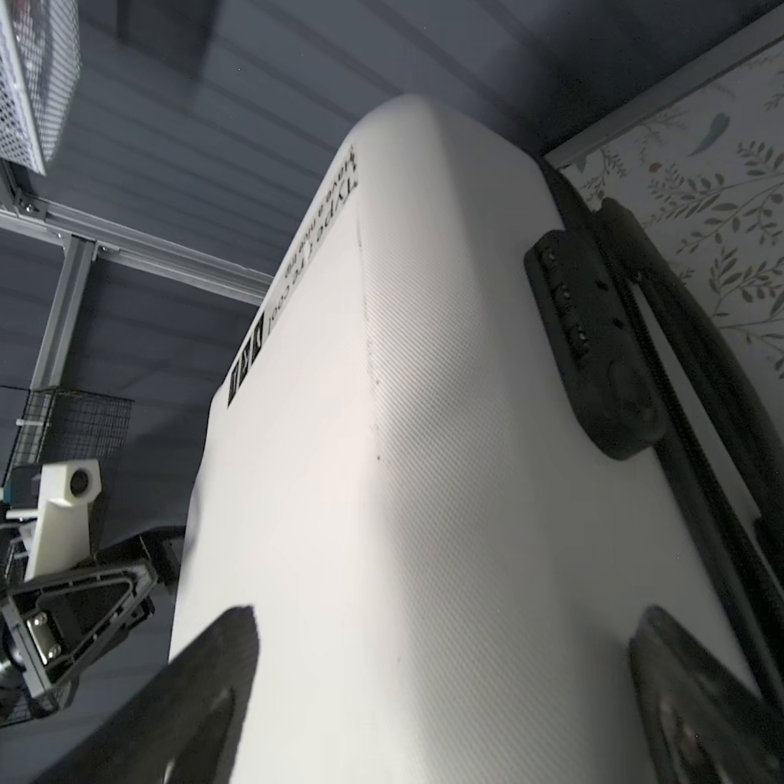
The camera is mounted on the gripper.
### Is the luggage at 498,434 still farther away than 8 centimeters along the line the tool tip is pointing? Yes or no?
No

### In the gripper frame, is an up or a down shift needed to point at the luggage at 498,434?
Up

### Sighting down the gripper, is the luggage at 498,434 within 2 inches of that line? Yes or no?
Yes

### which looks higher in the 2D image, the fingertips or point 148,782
The fingertips

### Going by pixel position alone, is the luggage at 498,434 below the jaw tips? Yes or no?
No

